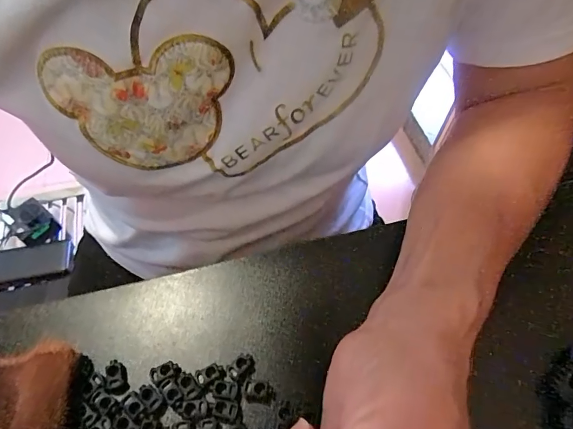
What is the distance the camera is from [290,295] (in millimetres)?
313

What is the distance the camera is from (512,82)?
27.4 cm

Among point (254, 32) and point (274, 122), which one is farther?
point (274, 122)

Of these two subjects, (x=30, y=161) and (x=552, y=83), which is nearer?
(x=552, y=83)

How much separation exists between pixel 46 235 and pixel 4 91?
631 millimetres

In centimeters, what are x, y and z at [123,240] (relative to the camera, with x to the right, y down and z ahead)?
(-16.0, 2.5, 37.2)

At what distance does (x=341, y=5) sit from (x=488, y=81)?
14.6cm

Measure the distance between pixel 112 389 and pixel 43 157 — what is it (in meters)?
0.880

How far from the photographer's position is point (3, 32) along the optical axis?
0.173m

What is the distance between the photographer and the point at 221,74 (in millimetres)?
209

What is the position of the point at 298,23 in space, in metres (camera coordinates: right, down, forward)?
(0.006, -0.101, 0.205)

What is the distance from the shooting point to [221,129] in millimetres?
236

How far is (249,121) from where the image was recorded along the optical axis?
23.2 centimetres

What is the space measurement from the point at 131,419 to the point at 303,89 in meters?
0.204

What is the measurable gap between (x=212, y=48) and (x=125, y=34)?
0.043m

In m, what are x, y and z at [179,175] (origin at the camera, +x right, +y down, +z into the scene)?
(-0.070, -0.026, 0.249)

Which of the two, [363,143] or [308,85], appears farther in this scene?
[363,143]

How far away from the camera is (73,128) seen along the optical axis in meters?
0.214

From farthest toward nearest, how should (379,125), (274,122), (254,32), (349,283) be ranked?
(349,283)
(379,125)
(274,122)
(254,32)

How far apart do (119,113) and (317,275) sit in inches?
7.38

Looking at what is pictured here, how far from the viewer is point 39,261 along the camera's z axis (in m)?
0.703

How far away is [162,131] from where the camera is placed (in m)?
0.220

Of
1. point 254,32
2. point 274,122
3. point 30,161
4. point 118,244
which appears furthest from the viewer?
point 30,161
